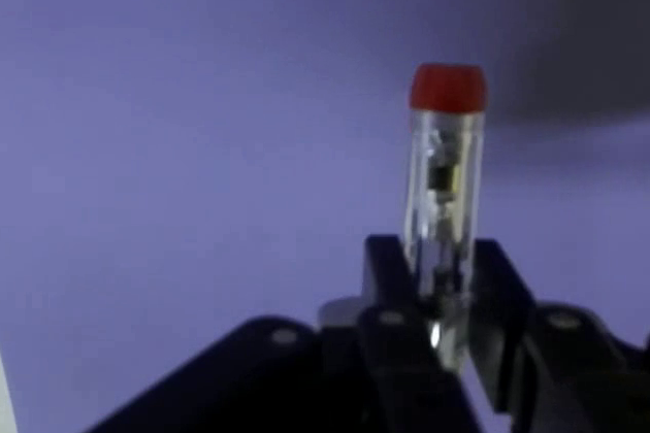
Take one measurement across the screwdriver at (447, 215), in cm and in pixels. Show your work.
True size ≈ 1.5 cm
Endpoints: (405, 212), (477, 218)
Size in the image = √((477 - 405)² + (218 - 212)²) = 72 px
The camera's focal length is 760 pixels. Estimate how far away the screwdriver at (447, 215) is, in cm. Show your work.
Depth = focal length × true size / size in the image = 760 × 1.5 / 72 = 15.8 cm
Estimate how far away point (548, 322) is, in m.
0.127
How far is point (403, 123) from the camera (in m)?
0.242
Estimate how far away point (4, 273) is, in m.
0.290
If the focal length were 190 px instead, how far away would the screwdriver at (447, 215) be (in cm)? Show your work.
Depth = focal length × true size / size in the image = 190 × 1.5 / 72 = 4.0 cm
